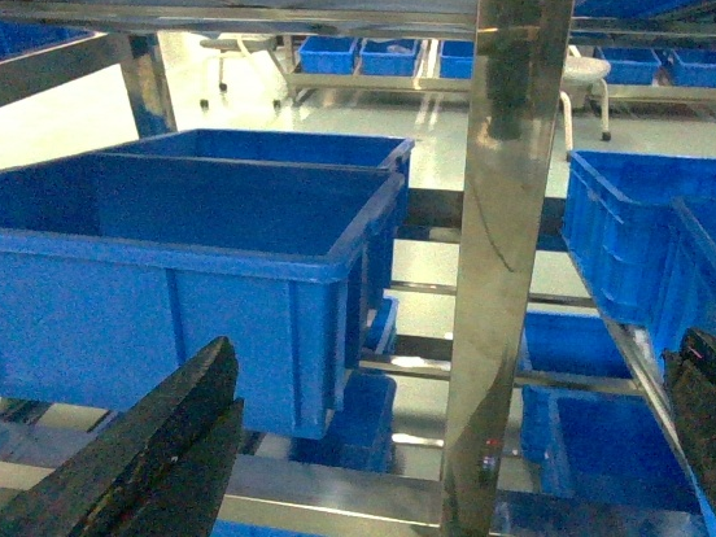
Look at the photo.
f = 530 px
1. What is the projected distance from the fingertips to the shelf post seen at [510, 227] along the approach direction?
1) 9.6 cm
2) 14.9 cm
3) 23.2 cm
2) 14.9 cm
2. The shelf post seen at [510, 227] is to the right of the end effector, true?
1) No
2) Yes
2) Yes
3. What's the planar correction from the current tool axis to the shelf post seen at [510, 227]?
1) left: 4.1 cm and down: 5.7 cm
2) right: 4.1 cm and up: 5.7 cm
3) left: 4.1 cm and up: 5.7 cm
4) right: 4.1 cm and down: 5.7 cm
4) right: 4.1 cm and down: 5.7 cm
